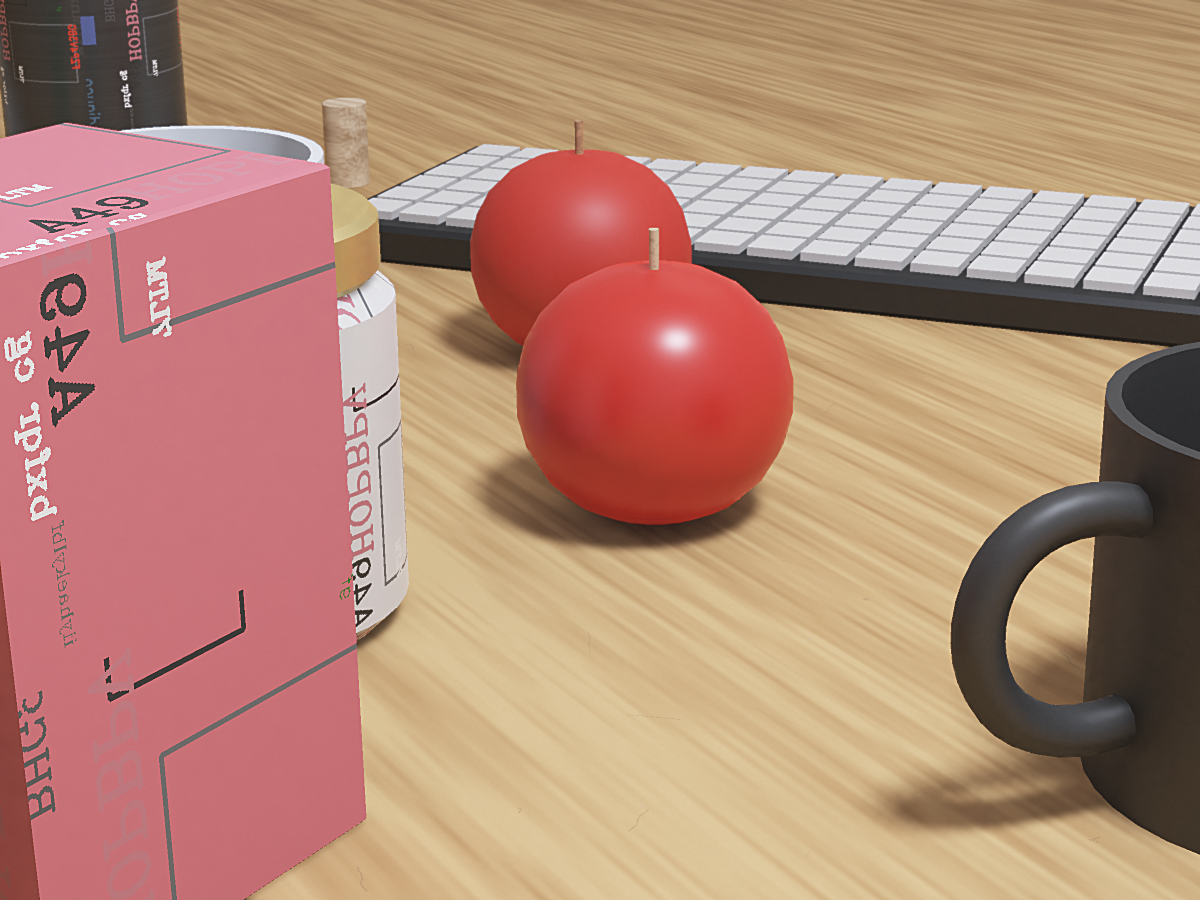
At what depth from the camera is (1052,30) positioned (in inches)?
48.21

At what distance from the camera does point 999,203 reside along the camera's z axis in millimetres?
798

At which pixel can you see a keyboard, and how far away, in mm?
(878,244), 749 mm

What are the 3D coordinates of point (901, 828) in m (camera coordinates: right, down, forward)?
(0.058, 0.072, 0.420)

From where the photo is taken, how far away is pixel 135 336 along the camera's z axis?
349 millimetres

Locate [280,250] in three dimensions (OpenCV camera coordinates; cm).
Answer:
(-5.4, -3.4, 37.3)

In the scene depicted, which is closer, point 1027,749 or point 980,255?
point 1027,749

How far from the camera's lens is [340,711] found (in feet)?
1.35

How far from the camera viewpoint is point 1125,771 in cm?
42.1

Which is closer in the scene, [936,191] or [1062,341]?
[1062,341]

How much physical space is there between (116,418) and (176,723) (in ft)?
0.19

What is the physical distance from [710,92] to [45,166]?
72.3 cm

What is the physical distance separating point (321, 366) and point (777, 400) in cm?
18.0

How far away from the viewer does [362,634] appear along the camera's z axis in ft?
1.63

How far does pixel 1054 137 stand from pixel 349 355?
57.7 centimetres

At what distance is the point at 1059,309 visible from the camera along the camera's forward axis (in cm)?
70.2

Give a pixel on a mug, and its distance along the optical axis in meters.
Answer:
[1127, 611], 0.412 meters

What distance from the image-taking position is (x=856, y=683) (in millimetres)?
478

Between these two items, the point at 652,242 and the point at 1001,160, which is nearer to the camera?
the point at 652,242
